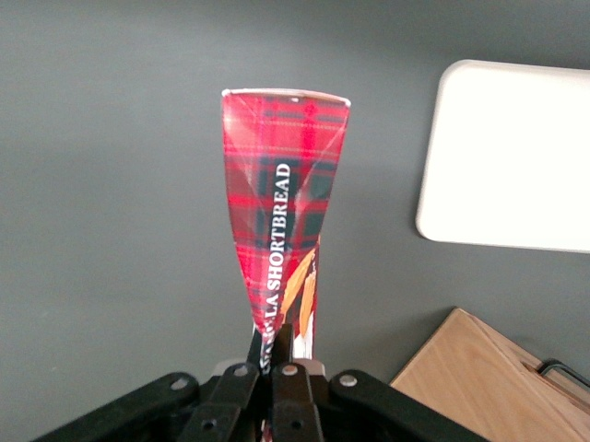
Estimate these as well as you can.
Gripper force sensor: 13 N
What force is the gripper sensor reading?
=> 13 N
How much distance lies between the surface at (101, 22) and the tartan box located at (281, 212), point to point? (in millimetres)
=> Roughly 518 millimetres
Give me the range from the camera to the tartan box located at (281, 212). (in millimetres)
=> Roughly 112 millimetres
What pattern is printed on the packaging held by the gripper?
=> Tartan plaid
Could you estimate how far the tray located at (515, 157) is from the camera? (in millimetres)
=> Roughly 531 millimetres
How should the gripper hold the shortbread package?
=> Gently, to avoid crushing it
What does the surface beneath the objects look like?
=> A plain, smooth grey surface
